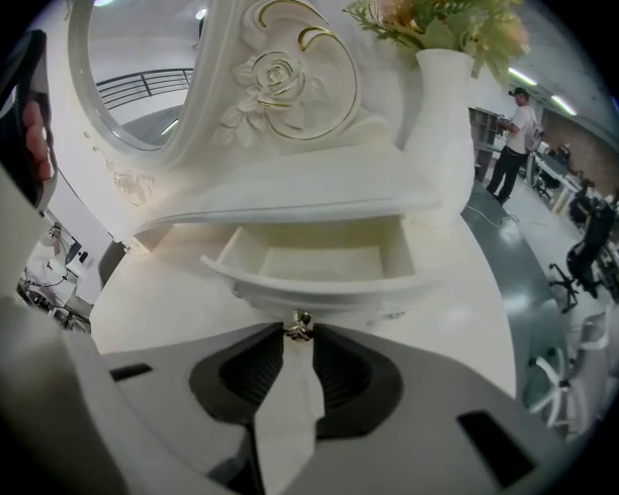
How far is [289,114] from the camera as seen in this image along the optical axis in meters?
0.151

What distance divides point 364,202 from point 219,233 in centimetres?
29.0

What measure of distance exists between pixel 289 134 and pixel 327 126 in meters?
0.049

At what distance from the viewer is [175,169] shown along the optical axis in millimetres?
226

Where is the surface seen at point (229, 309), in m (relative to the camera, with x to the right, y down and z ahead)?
(-0.104, 0.081, 0.176)

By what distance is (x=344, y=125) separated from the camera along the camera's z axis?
15.4 centimetres

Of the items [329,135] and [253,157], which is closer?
[329,135]

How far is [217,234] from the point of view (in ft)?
0.933

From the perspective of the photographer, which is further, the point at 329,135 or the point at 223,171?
the point at 223,171

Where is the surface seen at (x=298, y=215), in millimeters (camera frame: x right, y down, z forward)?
(-7, -23, 106)

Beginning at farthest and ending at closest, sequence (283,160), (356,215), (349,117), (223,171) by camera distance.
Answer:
(223,171), (283,160), (349,117), (356,215)

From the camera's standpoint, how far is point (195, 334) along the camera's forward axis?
0.158m

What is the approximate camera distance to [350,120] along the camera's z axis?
14.9 cm

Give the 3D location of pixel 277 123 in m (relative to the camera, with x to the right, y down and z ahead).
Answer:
(-0.040, -0.158, 0.162)

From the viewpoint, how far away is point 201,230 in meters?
0.309

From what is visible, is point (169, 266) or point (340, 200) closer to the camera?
point (340, 200)

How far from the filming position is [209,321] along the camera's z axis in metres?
0.168

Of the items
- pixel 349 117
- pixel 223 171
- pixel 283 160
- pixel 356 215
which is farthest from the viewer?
pixel 223 171

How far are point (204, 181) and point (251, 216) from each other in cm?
21.9

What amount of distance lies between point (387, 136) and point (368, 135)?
2.4 cm

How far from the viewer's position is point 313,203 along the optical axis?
0.104m

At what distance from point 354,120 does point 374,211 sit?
139 millimetres

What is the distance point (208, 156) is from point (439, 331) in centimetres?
40.0
